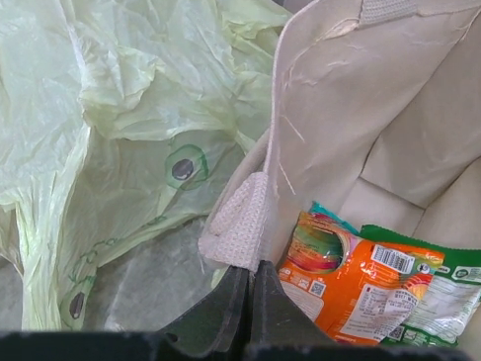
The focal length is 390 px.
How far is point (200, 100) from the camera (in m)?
0.312
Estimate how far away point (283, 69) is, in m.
0.185
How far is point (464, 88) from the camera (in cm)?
29.8
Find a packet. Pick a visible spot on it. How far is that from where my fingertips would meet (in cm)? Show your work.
Where the fingertips would meet: pixel (255, 269), depth ≈ 14.9 cm
Packet: pixel (357, 285), depth ≈ 32.9 cm
Forward = object depth - fingertip depth = 32.9 - 14.9 = 18.0 cm
Right of the fingertips ≈ 7.9 cm
Down from the fingertips ≈ 3.5 cm
Distance = √(forward² + right² + down²) = √(18.0² + 7.9² + 3.5²) = 20.0 cm
